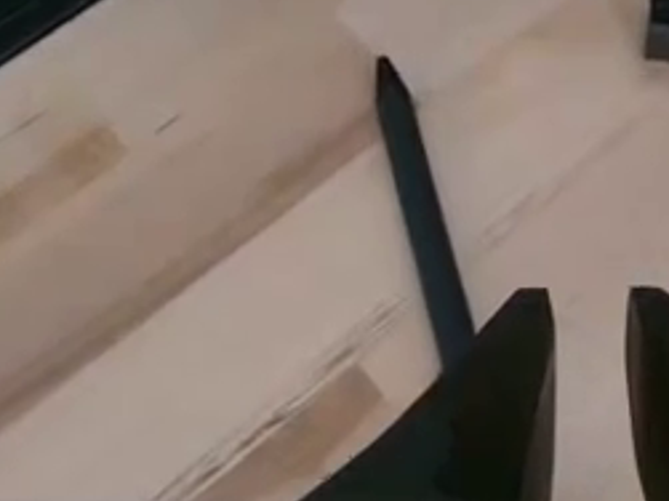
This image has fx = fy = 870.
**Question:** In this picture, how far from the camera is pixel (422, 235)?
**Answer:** 0.218 meters

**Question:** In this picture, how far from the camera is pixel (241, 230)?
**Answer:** 0.236 meters

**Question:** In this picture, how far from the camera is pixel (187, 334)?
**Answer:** 0.229 meters

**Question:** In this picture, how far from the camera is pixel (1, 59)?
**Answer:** 0.272 meters

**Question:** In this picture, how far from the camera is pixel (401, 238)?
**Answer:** 0.224 meters

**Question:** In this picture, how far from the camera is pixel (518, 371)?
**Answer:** 0.080 meters

